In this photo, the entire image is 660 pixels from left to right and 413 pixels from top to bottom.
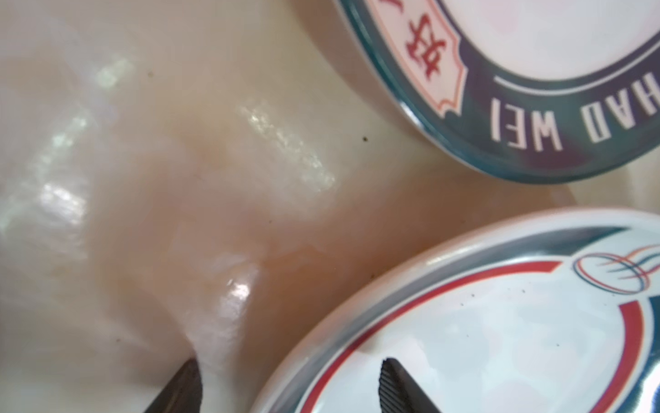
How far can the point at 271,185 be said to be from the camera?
0.08 m

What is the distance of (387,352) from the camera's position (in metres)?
0.11

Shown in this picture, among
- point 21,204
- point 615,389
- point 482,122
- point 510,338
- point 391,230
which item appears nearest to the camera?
point 21,204

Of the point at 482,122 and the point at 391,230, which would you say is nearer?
the point at 482,122

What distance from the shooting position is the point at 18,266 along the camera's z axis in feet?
0.20

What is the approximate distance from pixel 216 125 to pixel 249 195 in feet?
0.06

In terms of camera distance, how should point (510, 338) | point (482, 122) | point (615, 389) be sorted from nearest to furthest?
point (482, 122) < point (510, 338) < point (615, 389)

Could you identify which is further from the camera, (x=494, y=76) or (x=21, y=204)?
(x=494, y=76)

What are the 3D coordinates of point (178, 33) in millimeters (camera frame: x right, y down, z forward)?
(-32, -34, 60)

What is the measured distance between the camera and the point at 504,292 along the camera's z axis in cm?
11.3

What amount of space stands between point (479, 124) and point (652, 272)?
0.09 m

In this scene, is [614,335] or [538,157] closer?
[538,157]

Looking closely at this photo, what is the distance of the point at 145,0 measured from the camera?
0.06 metres

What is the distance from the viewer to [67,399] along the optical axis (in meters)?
0.08

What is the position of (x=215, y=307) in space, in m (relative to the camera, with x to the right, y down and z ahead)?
(-0.034, 0.027, 0.086)

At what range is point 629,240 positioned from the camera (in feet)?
0.35

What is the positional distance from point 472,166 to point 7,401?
0.13 metres

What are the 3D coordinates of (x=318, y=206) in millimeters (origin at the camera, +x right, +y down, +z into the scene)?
(-4, 0, 88)

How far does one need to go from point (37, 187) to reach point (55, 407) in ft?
0.20

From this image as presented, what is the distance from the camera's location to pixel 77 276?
0.07m

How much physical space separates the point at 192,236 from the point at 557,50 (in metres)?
0.11

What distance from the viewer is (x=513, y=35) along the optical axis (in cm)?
8.6

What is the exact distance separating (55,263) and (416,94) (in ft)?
0.29
